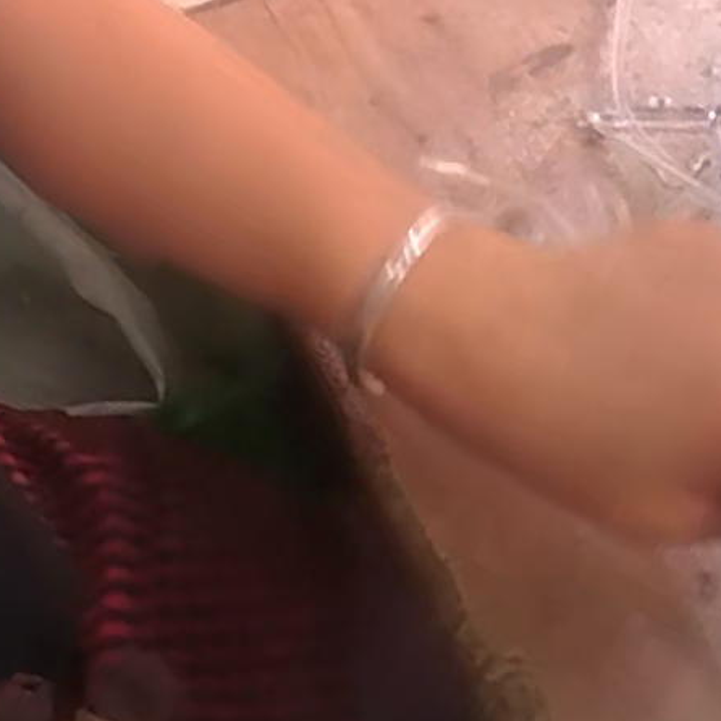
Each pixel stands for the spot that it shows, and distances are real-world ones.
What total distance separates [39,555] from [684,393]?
29.0 centimetres

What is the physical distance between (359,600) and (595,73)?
0.278 metres

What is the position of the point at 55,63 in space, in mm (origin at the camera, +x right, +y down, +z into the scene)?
(-100, -98, 324)

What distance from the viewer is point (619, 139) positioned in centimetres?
43.2

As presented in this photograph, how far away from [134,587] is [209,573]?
0.140 ft

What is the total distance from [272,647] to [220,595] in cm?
3.5

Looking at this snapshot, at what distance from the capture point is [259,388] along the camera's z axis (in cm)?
81.8

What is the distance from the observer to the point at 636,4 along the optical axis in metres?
0.479

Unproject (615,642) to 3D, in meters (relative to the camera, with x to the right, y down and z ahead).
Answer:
(0.086, 0.094, 0.329)

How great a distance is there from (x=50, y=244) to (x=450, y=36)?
0.444 metres

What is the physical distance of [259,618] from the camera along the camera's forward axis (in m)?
0.473

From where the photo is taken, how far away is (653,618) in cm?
33.3

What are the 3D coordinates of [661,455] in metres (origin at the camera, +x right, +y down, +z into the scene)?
(0.079, 0.024, 0.253)

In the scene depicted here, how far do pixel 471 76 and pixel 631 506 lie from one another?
257 mm

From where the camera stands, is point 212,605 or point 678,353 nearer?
point 678,353

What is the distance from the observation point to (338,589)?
484 millimetres

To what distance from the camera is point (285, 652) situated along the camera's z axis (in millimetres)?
467

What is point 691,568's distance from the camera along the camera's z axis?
33.9cm

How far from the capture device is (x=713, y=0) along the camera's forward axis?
48.2 cm
